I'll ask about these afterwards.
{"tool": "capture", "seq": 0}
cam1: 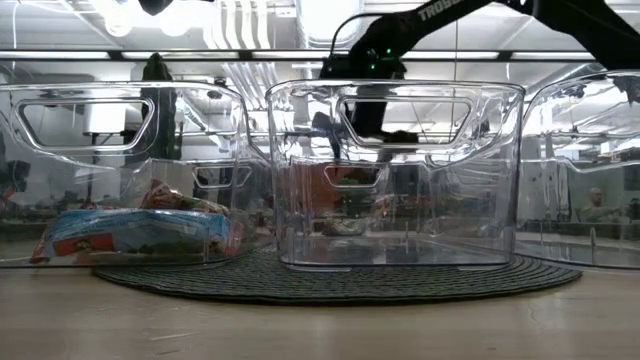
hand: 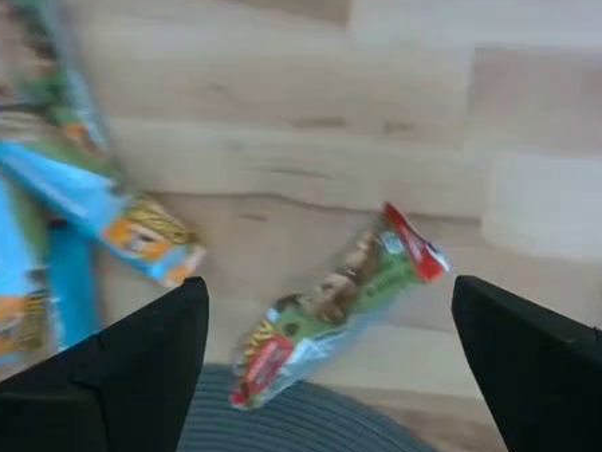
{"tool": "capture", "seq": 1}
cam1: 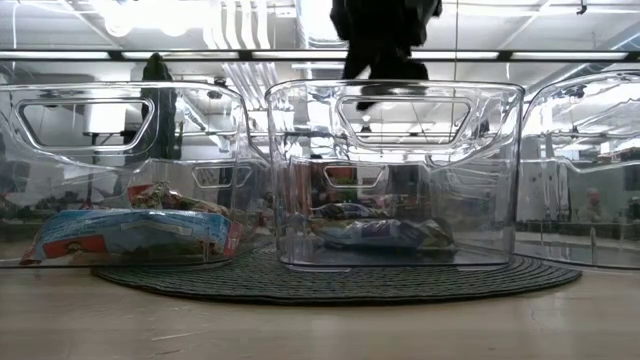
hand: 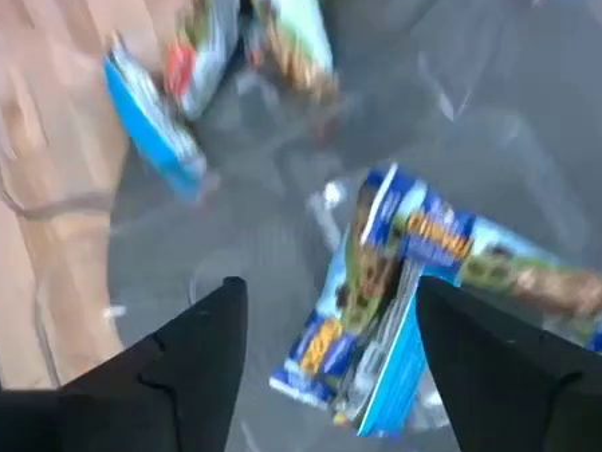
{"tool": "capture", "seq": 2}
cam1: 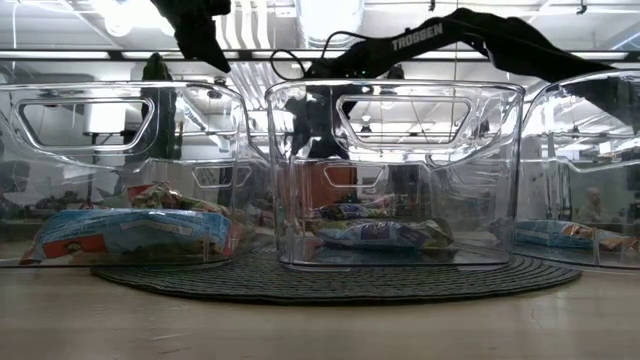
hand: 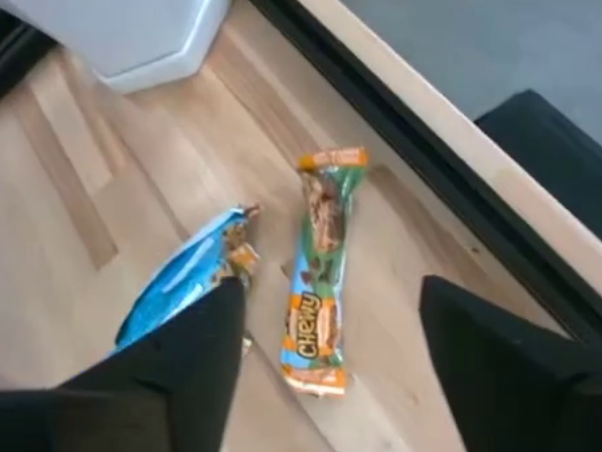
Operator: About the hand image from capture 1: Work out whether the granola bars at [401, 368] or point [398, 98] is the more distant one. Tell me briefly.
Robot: Point [398, 98] is further.
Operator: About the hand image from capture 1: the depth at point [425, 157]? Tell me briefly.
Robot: It's roughly 0.249 meters from the lens.
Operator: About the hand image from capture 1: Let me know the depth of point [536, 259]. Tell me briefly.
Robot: I'd estimate 0.203 meters.
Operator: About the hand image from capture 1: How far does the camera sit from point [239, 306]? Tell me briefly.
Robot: Maybe 0.091 meters.
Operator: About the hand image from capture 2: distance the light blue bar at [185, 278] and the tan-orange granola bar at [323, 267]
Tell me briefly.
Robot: About 0.081 meters.
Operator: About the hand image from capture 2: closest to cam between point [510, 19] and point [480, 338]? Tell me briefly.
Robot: I'd say point [480, 338].
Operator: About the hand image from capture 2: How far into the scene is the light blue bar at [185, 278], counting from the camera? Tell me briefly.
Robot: Estimated at 0.251 meters.
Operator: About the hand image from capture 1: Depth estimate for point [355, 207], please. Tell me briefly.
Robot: Around 0.255 meters.
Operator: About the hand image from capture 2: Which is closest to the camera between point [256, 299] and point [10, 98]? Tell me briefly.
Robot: Point [256, 299] is nearer.
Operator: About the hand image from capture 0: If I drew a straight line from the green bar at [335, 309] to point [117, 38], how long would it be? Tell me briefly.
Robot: Roughly 0.170 meters in a straight line.
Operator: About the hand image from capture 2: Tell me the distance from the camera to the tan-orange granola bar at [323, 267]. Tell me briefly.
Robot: Somewhere near 0.232 meters.
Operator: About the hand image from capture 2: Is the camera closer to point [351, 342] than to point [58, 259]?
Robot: Yes
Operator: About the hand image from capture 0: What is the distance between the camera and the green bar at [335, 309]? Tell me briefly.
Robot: It's 0.197 meters away.
